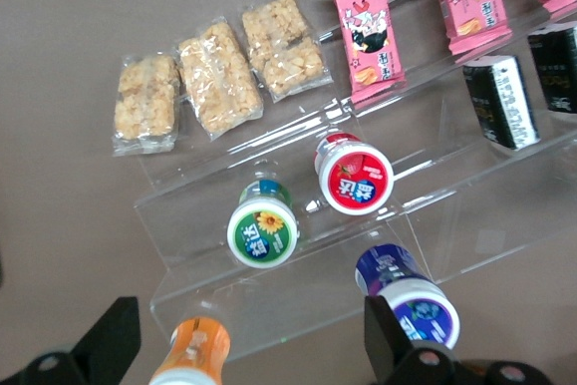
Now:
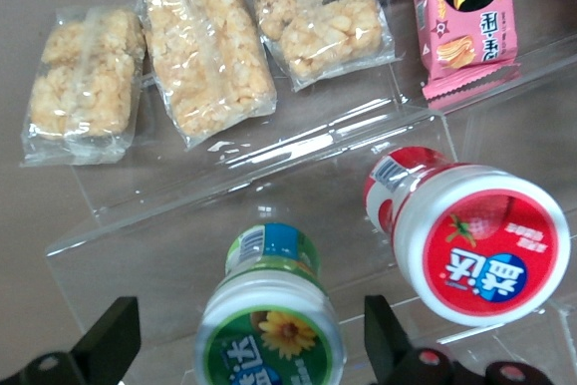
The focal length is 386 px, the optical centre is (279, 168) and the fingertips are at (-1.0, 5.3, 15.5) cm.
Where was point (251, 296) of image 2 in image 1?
[253, 206]
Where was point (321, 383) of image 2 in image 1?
[287, 245]
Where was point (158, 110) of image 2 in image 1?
[189, 116]
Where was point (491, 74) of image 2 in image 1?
[389, 86]
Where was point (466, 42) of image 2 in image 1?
[371, 70]
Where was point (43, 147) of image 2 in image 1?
[125, 144]
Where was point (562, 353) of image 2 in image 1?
[408, 231]
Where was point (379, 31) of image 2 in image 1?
[320, 65]
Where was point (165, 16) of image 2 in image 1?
[192, 59]
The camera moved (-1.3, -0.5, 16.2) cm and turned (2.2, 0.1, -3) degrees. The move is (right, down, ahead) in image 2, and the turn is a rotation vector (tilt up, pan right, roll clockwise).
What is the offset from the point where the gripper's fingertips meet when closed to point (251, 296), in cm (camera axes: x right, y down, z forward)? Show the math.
Same point in image 1: (253, 206)
Lens distortion: small
Corrected for the turn = (253, 206) rotated by (-2.2, -0.1, 3) degrees = (250, 220)
Parallax in y = 220 - 296 = -76 px
Pixels from centre = 220 - 168 = 52 px
Depth = (focal length × move down - pixels from centre × move ahead) / parallax = (386 × (-0.5) - 52 × 16.2) / (-76) = (-193 - 842.4) / (-76) = -1035.4 / (-76) = 13.6 cm
Right of the camera = (x - centre x) × depth / focal length = (251 - 279) × 13.6 / 386 = -1.0 cm
Down from the camera = (y - centre y) × depth / focal length = (296 - 168) × 13.6 / 386 = 4.5 cm
From the fingertips = (right, down, depth) - fingertips = (-1.0, 4.5, 13.6) - (-1.0, 5.3, 15.5) = (0.0, -0.8, -1.9) cm
Between the fingers? yes
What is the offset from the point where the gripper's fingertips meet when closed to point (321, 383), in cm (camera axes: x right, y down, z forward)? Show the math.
Same point in image 1: (287, 245)
Lens distortion: small
Corrected for the turn = (287, 245) rotated by (-2.2, -0.1, 3) degrees = (282, 261)
Parallax in y = 261 - 383 = -122 px
Pixels from centre = 261 - 168 = 93 px
Depth = (focal length × move down - pixels from centre × move ahead) / parallax = (386 × (-0.5) - 93 × 16.2) / (-122) = (-193 - 1506.6) / (-122) = -1699.6 / (-122) = 13.9 cm
Right of the camera = (x - centre x) × depth / focal length = (321 - 279) × 13.9 / 386 = 1.5 cm
Down from the camera = (y - centre y) × depth / focal length = (383 - 168) × 13.9 / 386 = 7.7 cm
From the fingertips = (right, down, depth) - fingertips = (1.5, 7.7, 13.9) - (-1.0, 5.3, 15.5) = (2.5, 2.4, -1.6) cm
Between the fingers? no
